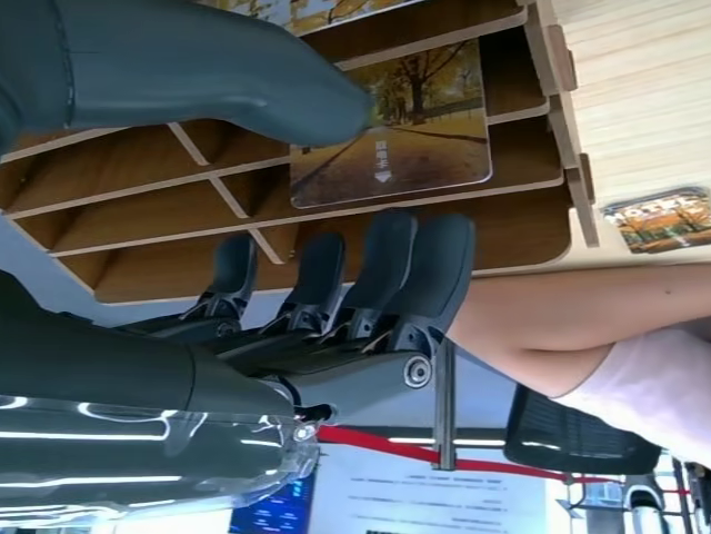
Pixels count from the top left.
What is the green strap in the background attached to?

The strap in the background is red, not green, and it is attached to a post.

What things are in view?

A dark robotic hand, a wooden rack, cards with autumn scenes, a person's arm, a chair, a strap and a screen are in view.

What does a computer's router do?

Directs data between networks

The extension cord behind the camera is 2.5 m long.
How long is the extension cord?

The extension cord is 2.5 m long.

Tell me how far into the scene point (373, 129) sits, measured from the camera.

Approximately 5.7 inches.

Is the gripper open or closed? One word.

Open

I need to know: is the card seen at (392, 138) over 2 inches from the camera? Reply YES or NO.

YES

